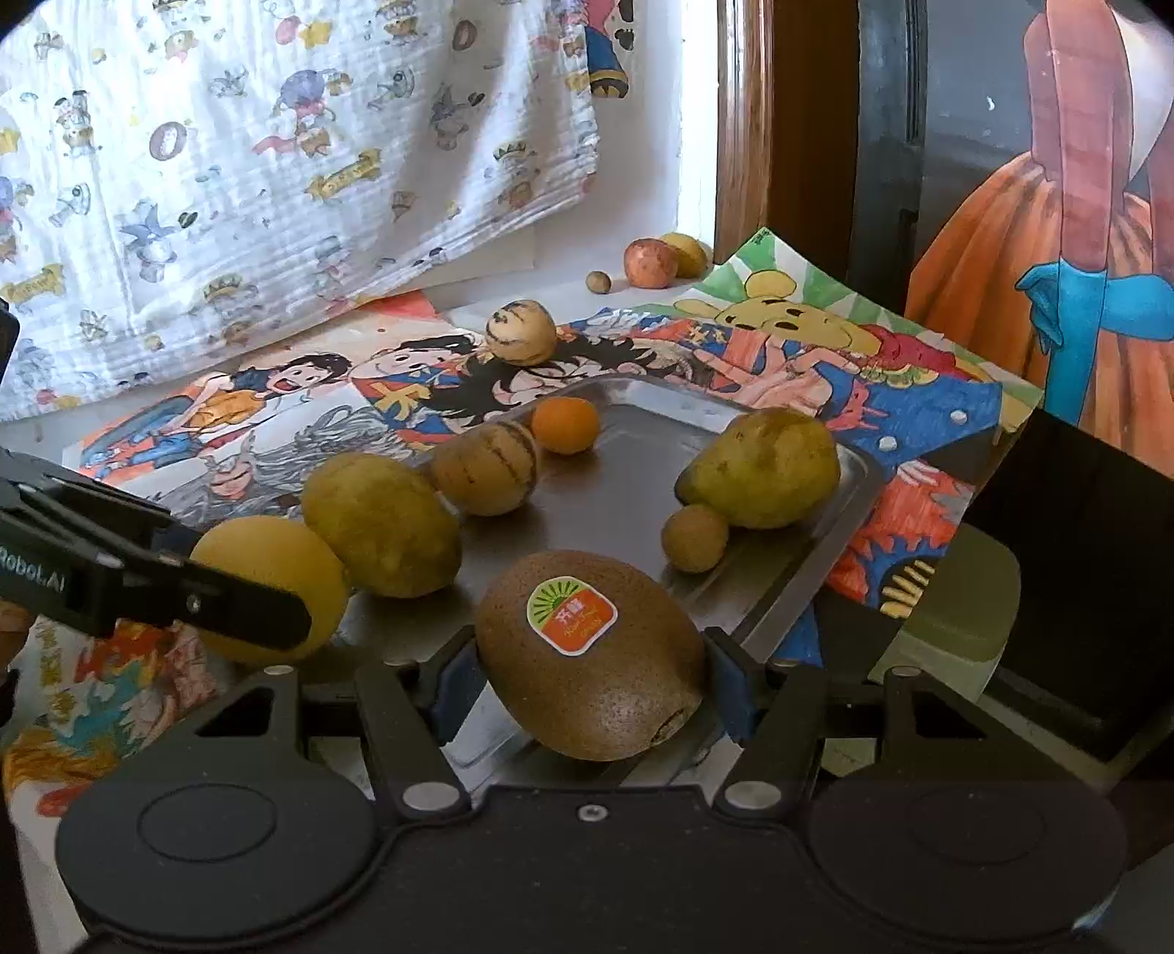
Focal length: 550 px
Using the usual image convention with the origin at the top-left corner, which has a greater row index: the apple or the brown kiwi?
the brown kiwi

Suppose two copies of the cartoon-print cloth near (309, 412) slid sideways at the same speed in opposite directions. Which way, left or right, is the one that exits the photo first going?
left

